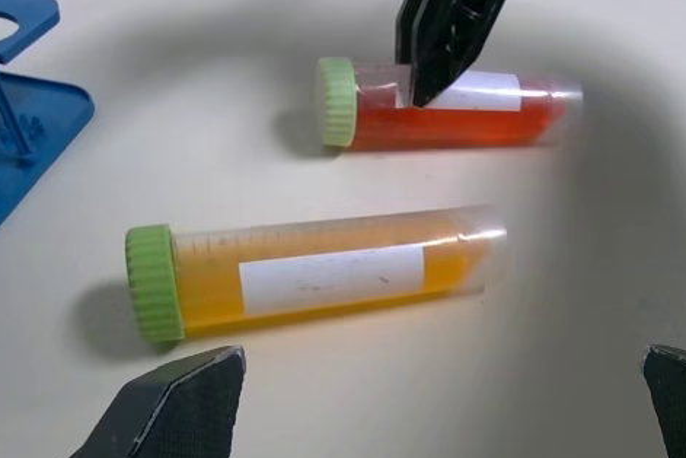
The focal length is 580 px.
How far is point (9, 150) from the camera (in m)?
0.214
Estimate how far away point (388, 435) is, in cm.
15.8
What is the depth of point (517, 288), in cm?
20.0
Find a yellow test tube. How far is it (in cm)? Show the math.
Position in the image: (213, 280)
Endpoints: (130, 284), (501, 263)
Apparent span = √((501 - 130)² + (284 - 263)²) = 372 px
True span ≈ 11.4 cm
Distance = focal length × true span / apparent span = 580 × 11.4 / 372 = 17.8 cm
